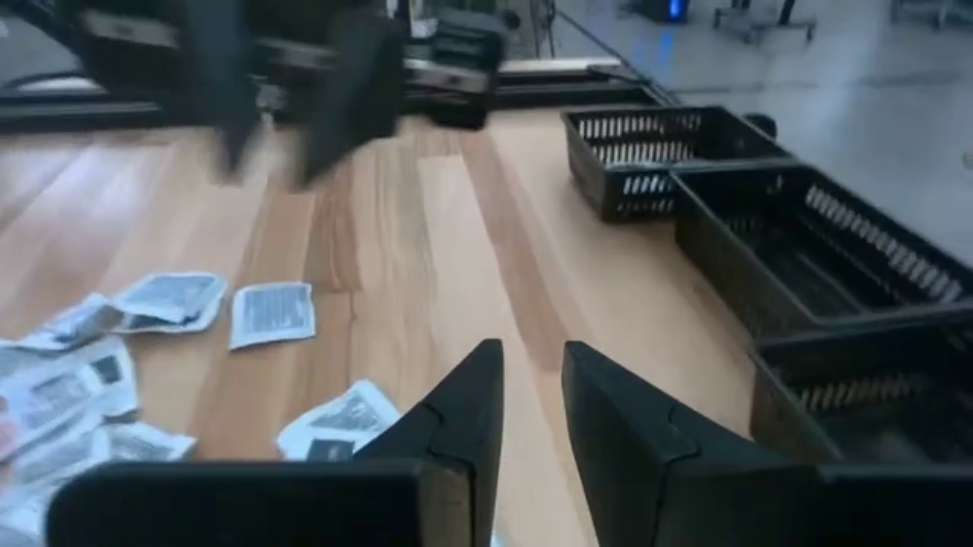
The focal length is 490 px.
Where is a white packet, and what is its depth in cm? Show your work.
Position in the image: (271, 306)
Endpoints: (231, 318), (312, 308)
Span in the image = √((312 - 231)² + (318 - 308)²) = 82 px
Actual span ≈ 4.7 cm
Depth = focal length · actual span / span in the image = 490 · 4.7 / 82 = 28.1 cm
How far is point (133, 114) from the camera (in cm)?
49.7
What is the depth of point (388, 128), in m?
0.24
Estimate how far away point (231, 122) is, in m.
0.19
